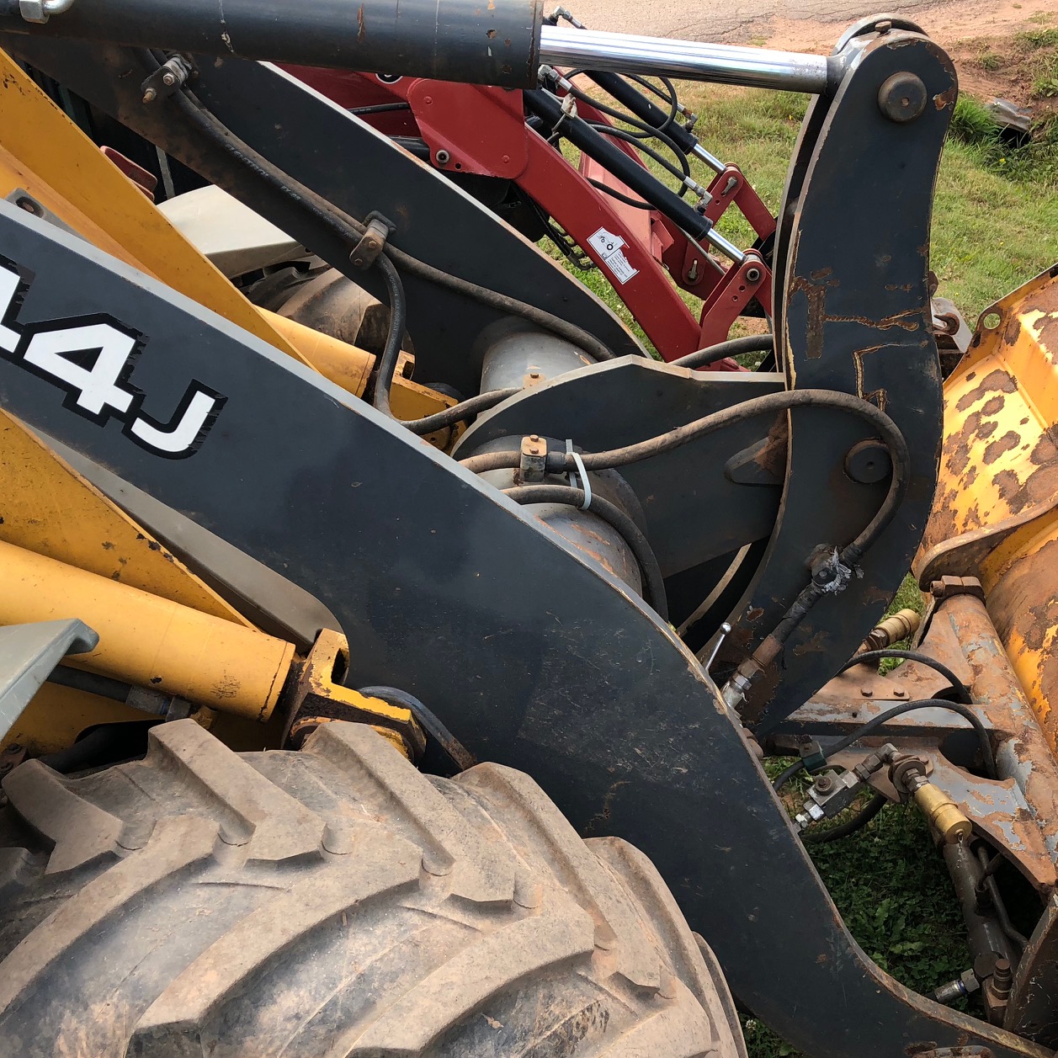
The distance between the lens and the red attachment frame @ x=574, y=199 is 301 centimeters.
